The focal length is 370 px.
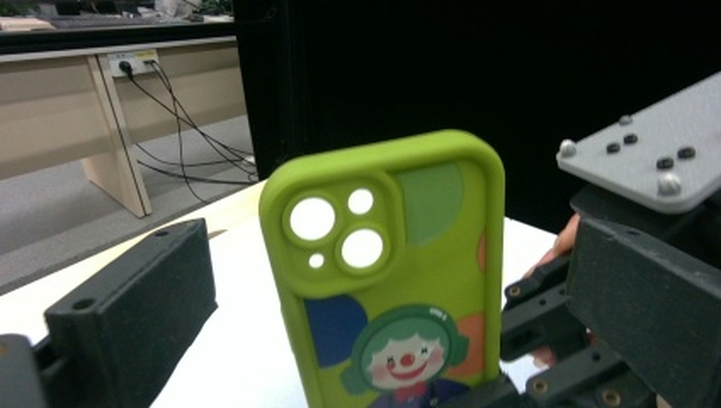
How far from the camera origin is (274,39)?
125.2 centimetres

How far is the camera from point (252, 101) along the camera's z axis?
1.313 meters

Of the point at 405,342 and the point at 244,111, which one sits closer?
the point at 405,342

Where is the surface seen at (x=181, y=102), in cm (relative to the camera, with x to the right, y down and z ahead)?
(-74.9, -42.7, 153.8)

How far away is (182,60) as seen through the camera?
147.5 cm

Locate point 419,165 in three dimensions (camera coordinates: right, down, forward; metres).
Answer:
(0.017, -0.011, 0.106)

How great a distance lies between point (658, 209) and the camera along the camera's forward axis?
0.368 ft

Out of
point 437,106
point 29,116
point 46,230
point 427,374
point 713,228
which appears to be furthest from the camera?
point 46,230

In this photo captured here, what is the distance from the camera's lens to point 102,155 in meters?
1.579

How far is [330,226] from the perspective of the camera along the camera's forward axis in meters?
0.108

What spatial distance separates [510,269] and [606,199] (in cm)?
27.2

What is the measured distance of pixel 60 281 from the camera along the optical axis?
37.7 centimetres

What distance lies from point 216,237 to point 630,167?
0.393m

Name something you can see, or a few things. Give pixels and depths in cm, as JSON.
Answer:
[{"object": "case", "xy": [400, 281], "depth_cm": 12.0}]

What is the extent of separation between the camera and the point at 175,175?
193.3 cm

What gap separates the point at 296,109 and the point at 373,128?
1.014 feet

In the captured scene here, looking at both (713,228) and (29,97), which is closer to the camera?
(713,228)

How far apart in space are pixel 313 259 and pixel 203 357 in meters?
0.231
